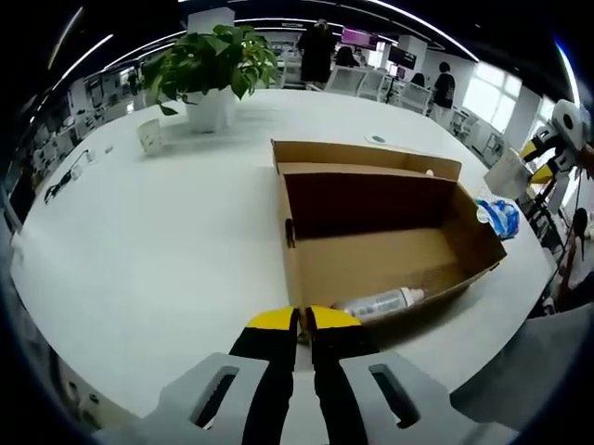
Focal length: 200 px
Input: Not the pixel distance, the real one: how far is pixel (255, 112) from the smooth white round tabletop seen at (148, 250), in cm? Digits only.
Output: 53.6
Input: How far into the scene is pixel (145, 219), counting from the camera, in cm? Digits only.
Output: 24.8
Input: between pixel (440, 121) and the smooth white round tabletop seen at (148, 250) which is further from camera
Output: pixel (440, 121)
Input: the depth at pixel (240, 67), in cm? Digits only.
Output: 35.3
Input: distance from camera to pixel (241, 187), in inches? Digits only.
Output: 12.3
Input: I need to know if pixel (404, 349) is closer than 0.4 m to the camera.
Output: yes
